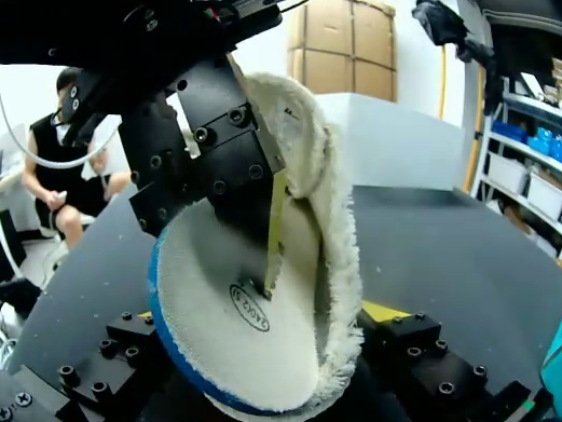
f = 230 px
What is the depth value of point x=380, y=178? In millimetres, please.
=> About 355 mm.
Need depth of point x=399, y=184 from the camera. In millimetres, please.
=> It's 367 mm away.
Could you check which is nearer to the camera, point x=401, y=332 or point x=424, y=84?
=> Closer: point x=401, y=332
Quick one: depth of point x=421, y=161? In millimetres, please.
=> Estimated at 354 mm.
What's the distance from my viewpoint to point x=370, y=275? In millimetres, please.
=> 160 mm, roughly.
